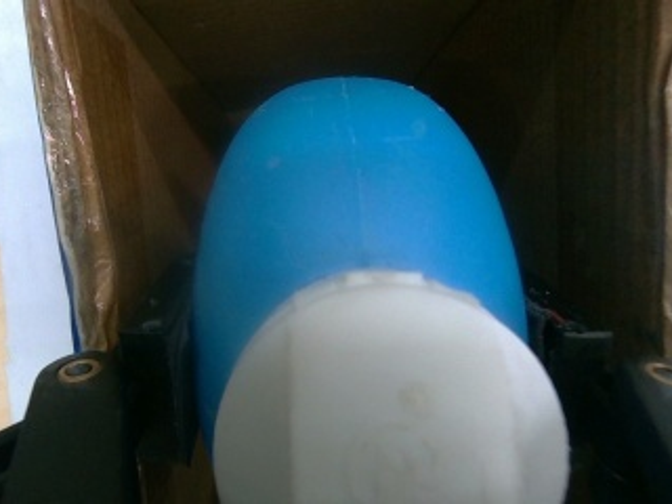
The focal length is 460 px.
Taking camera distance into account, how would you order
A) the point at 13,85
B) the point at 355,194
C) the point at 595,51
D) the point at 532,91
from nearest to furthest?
the point at 355,194 < the point at 595,51 < the point at 532,91 < the point at 13,85

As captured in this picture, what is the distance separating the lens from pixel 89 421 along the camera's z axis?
0.182 ft

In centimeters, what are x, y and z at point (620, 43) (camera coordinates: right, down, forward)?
(4.8, -3.6, 8.2)

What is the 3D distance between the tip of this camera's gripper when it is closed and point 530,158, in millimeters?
56

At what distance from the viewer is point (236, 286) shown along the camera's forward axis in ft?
0.219

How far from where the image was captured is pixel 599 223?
0.091 m

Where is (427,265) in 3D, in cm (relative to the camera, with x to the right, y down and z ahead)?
(1.2, 0.2, 6.5)

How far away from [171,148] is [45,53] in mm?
35

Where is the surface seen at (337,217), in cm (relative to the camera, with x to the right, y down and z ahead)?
(0.0, -0.5, 6.4)

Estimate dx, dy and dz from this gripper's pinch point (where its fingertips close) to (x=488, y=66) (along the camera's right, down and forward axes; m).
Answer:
(0.040, -0.057, 0.010)

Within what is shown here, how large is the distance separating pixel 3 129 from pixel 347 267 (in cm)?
24.9

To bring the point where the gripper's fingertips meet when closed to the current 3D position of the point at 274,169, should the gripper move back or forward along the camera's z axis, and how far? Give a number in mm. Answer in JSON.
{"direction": "back", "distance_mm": 46}

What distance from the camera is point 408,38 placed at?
0.137 meters

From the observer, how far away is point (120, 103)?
0.087m

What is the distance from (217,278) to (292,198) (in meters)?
0.017

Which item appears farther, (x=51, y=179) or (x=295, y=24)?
(x=295, y=24)

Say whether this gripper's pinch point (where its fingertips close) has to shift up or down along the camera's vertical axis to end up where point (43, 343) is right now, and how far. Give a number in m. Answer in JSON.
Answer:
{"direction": "down", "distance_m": 0.043}

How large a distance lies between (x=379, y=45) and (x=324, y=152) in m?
0.088

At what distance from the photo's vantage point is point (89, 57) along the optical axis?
0.247 feet

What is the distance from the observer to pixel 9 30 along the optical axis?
221mm

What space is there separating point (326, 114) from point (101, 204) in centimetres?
4.1

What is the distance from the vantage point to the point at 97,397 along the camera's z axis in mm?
59

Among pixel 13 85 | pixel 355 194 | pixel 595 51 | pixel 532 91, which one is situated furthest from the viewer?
pixel 13 85

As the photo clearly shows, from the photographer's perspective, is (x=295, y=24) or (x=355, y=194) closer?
(x=355, y=194)

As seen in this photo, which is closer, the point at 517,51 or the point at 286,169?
the point at 286,169

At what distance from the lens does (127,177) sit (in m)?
0.086
